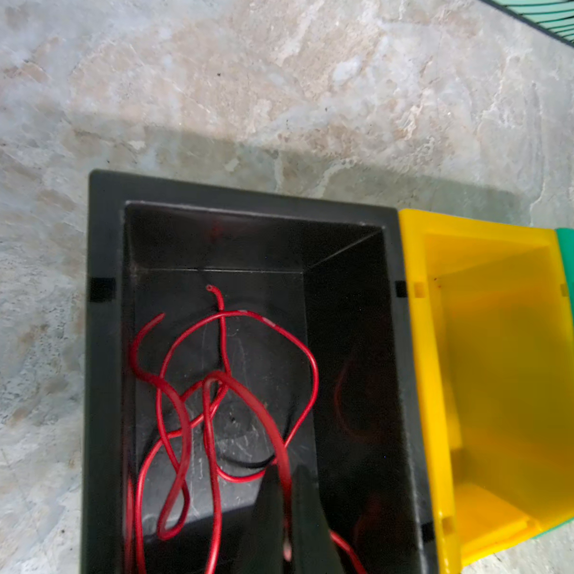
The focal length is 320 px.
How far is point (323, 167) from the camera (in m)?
0.23
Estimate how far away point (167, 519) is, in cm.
15.4
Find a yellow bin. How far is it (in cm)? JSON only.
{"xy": [516, 477], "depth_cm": 19.8}
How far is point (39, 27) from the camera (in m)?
0.17
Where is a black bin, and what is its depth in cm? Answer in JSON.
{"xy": [303, 261], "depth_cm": 18.1}
